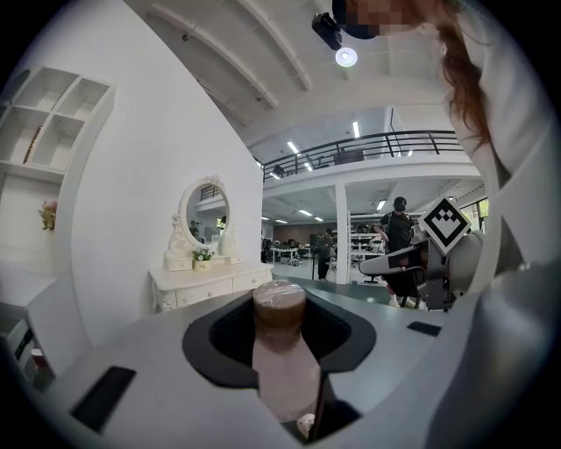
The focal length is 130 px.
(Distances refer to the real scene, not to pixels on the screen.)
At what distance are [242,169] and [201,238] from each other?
95.2 centimetres

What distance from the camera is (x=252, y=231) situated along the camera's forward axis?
1.648m

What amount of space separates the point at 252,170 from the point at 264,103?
4176mm

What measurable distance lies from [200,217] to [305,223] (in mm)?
4919

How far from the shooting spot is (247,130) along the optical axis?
489.1 centimetres

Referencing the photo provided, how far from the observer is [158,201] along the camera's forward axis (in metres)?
0.762

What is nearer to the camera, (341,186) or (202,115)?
(202,115)

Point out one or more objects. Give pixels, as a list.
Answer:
- wall ahead [149,184]

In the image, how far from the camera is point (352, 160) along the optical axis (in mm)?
3049

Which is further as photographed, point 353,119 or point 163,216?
point 353,119

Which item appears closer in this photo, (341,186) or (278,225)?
(341,186)

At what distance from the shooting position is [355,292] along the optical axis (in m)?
2.253

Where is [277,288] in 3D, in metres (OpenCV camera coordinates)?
(-0.002, 0.047, 0.091)

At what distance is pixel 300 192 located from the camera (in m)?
3.797

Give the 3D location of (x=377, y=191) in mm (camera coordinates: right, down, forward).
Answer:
(3074, -1031, 3562)

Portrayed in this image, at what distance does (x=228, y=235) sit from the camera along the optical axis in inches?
51.00

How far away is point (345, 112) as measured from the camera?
3.448 m

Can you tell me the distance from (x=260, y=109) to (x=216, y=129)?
432.4 cm
